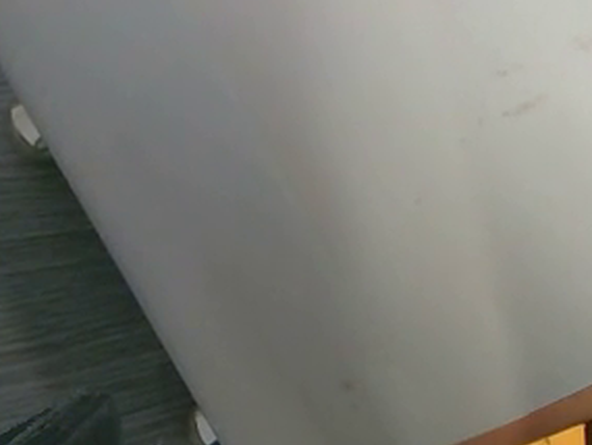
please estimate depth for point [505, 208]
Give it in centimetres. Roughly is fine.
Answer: 11 centimetres
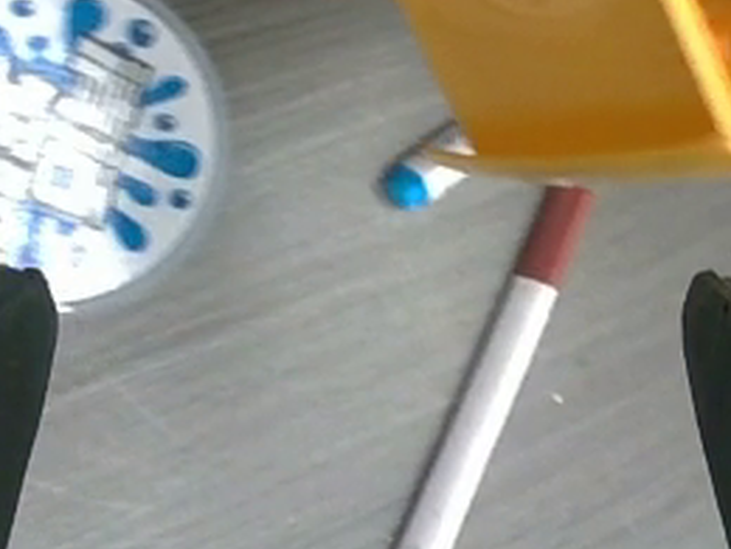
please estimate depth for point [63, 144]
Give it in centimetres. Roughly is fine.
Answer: 20 centimetres
